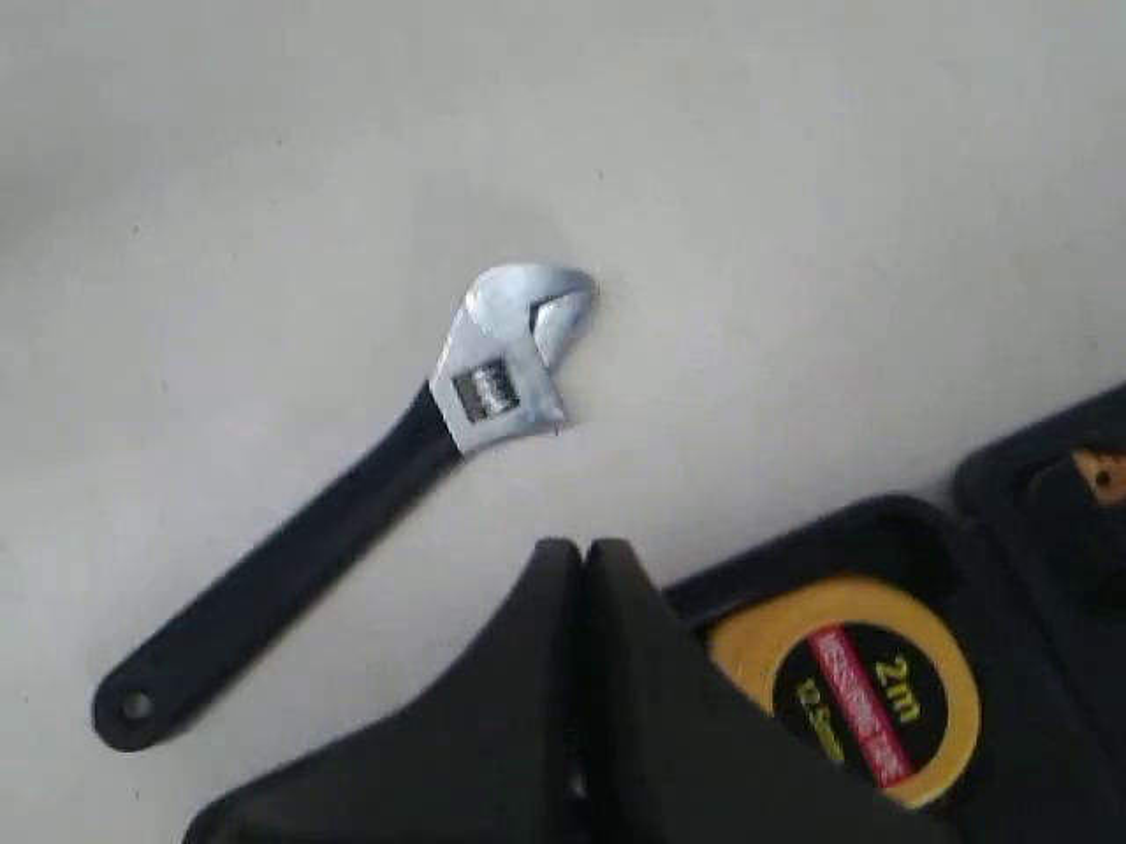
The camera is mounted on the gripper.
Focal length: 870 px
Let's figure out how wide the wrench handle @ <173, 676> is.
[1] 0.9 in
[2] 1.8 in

[1] 0.9 in

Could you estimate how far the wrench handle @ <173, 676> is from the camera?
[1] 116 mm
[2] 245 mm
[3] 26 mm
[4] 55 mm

[2] 245 mm

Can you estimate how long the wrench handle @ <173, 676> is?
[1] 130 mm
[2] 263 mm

[1] 130 mm

